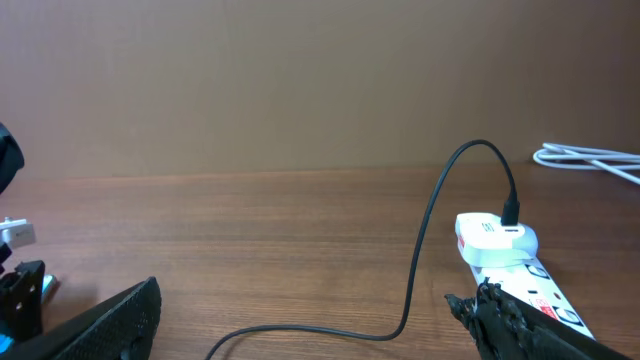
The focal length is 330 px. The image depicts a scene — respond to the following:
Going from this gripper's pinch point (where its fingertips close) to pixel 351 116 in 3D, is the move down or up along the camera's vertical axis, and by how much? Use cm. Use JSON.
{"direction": "up", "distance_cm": 14.9}

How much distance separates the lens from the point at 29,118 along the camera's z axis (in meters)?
0.664

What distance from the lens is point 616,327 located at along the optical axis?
27.9cm

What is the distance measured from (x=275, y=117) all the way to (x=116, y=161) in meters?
0.367

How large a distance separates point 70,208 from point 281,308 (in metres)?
0.487

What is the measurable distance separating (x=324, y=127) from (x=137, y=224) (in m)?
0.355

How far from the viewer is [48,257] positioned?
1.468 ft

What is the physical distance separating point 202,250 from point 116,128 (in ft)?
1.284

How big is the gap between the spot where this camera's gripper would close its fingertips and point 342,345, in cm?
22.2

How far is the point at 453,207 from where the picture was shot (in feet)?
1.550

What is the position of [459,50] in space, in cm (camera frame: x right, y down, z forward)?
(23.3, -21.0, 52.7)

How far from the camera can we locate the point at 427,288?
33.7 centimetres

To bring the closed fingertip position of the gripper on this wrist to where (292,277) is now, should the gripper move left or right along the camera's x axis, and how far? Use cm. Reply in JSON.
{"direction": "left", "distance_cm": 2.8}

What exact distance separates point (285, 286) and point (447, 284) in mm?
173

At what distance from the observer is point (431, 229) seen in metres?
0.429

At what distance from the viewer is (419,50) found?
533mm

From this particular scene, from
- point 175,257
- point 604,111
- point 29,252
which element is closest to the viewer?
point 175,257

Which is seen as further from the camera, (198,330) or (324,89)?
(324,89)

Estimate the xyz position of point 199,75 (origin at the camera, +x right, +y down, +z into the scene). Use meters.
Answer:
(-0.213, -0.189, 0.588)

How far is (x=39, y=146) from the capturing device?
69.1 centimetres

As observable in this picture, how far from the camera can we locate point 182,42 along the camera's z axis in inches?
22.24

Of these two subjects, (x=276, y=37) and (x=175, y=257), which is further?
(x=276, y=37)

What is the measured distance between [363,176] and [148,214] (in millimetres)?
374

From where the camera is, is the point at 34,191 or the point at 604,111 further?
the point at 34,191

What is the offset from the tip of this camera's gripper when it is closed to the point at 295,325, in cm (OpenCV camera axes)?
(-2.0, 10.5, 21.4)

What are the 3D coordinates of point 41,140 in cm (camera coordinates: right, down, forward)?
(-58.7, -8.2, 68.4)

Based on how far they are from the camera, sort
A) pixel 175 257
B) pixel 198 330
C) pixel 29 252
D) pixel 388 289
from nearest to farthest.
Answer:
pixel 198 330 < pixel 388 289 < pixel 175 257 < pixel 29 252
